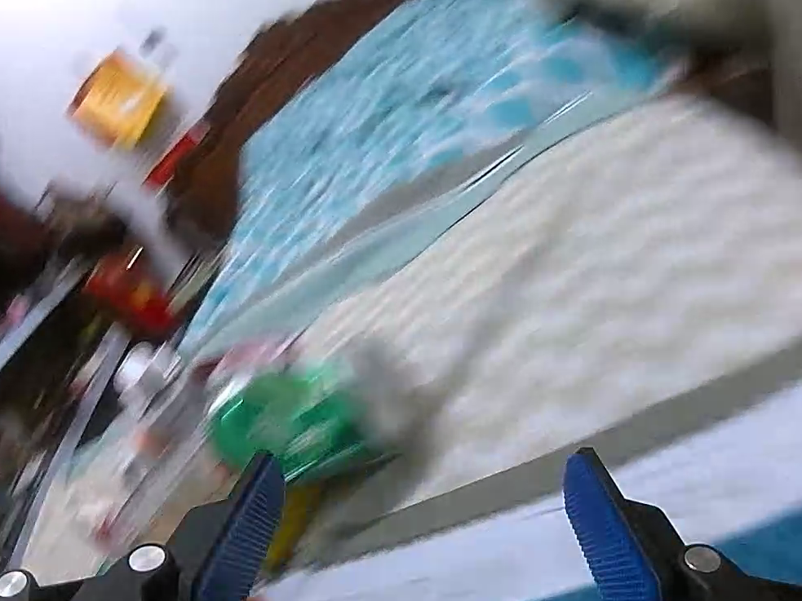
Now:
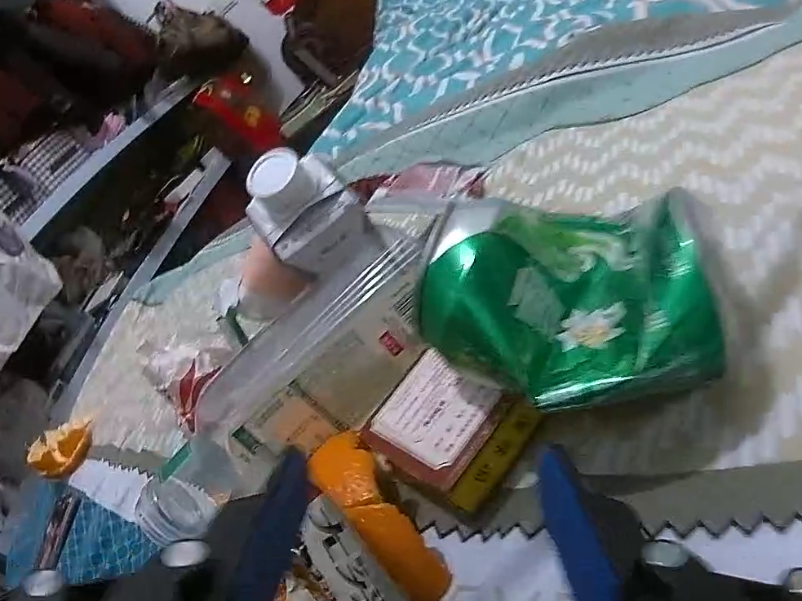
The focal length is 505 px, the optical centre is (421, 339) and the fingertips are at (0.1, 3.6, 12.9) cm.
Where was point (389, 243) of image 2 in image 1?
[209, 409]
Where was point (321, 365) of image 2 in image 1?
[182, 493]
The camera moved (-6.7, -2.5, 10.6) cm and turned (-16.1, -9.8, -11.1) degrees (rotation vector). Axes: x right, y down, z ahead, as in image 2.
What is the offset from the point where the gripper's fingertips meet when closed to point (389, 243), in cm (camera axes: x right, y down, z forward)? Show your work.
In image 1: (209, 409)
Lens distortion: too large to triangulate
Depth ≈ 22.8 cm
Right of the camera = (x - centre x) · depth / focal length = (389 - 421) · 22.8 / 505 = -1.4 cm
Down from the camera = (y - centre y) · depth / focal length = (243 - 339) · 22.8 / 505 = -4.3 cm
Offset = (right, down, depth) - fingertips = (-1.4, -4.3, 22.8) - (0.1, 3.6, 12.9) = (-1.5, -7.9, 9.9) cm
Between the fingers? no
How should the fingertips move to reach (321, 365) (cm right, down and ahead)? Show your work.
In image 1: (182, 493)
Lens distortion: too large to triangulate
Depth ≈ 21.4 cm
Right of the camera = (x - centre x) · depth / focal length = (321 - 421) · 21.4 / 505 = -4.2 cm
Down from the camera = (y - centre y) · depth / focal length = (365 - 339) · 21.4 / 505 = 1.1 cm
Offset = (right, down, depth) - fingertips = (-4.2, 1.1, 21.4) - (0.1, 3.6, 12.9) = (-4.3, -2.5, 8.5) cm
Between the fingers? no
